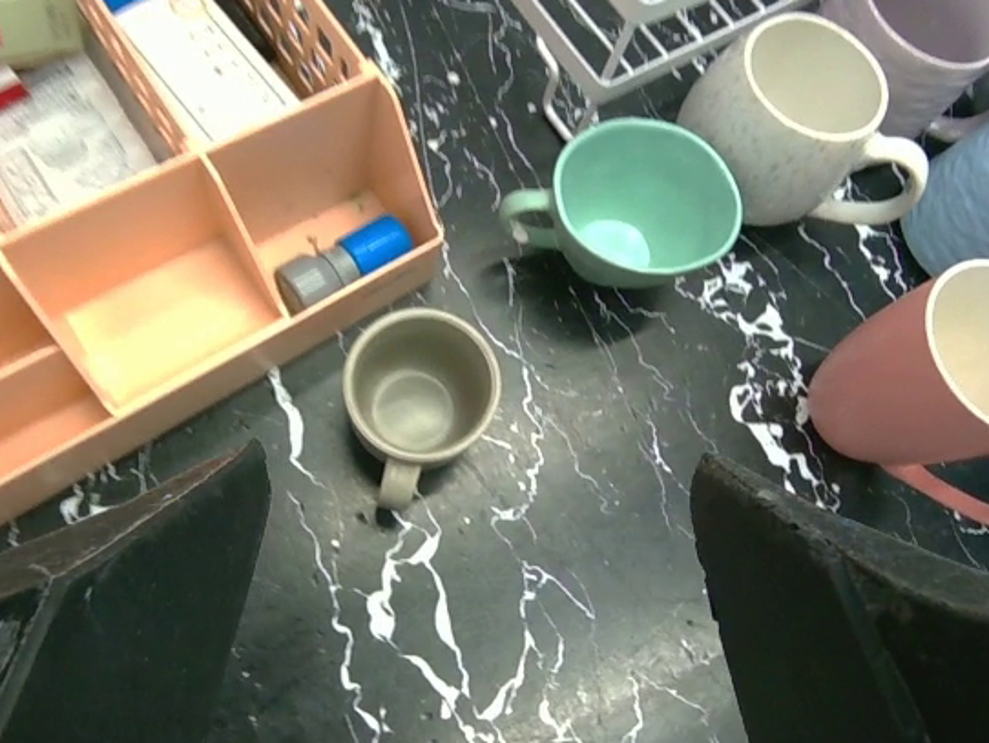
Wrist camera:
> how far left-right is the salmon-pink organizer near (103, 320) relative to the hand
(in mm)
Close to 165 mm to the left.
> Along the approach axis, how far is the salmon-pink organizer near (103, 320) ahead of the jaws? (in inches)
Still 5.3 in.
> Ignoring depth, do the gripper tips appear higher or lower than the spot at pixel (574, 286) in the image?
In the image, the gripper tips appear lower than the spot at pixel (574, 286).
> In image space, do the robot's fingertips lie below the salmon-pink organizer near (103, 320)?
Yes.
